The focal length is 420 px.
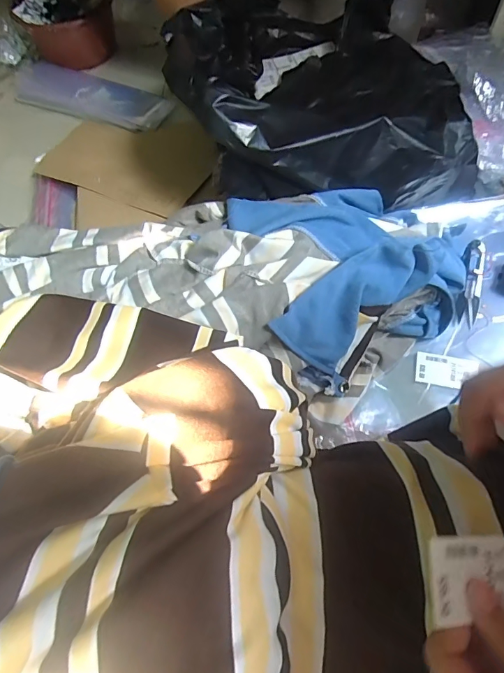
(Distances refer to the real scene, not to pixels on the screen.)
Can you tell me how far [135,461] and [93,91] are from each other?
2.279 feet

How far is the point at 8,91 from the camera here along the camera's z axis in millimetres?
757

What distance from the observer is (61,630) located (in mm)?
212

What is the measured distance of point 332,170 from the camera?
1.528ft

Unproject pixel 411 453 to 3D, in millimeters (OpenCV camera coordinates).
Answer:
(119, 87, 313)

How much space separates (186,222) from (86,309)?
165 millimetres

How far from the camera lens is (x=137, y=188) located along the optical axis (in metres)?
0.594

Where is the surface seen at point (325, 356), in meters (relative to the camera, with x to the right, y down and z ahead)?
(0.076, 0.020, 0.428)

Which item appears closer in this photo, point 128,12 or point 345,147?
point 345,147

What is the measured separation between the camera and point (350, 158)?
462 mm

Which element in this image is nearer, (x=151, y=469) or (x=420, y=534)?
(x=151, y=469)

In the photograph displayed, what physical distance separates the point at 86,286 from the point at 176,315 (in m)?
0.135

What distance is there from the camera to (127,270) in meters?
0.462

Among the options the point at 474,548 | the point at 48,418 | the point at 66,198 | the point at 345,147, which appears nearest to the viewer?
the point at 474,548

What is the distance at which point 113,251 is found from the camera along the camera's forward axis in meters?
0.495

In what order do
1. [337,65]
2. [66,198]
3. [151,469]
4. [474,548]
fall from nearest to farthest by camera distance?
1. [474,548]
2. [151,469]
3. [337,65]
4. [66,198]

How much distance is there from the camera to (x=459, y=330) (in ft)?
1.591

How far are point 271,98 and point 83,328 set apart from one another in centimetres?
40.3

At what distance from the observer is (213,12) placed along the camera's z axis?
51.2cm

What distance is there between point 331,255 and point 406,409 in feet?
0.616

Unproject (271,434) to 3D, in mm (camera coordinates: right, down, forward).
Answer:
(13, 64, 276)

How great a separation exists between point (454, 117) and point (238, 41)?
30.5 cm

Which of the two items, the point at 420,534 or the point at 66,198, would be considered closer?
the point at 420,534
